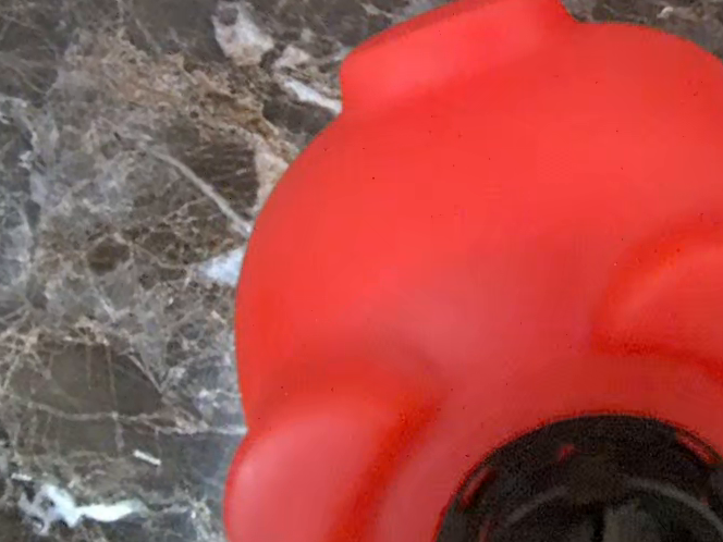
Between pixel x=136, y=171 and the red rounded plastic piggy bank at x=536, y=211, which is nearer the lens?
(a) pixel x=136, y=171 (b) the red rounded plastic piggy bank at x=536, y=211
b
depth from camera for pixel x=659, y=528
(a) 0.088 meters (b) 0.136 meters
a
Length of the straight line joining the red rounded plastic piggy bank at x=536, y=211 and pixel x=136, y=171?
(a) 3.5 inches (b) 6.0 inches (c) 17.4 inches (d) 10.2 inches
b
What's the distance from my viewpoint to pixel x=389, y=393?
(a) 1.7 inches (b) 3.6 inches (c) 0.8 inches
b
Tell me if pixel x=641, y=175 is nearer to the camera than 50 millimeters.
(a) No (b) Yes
a
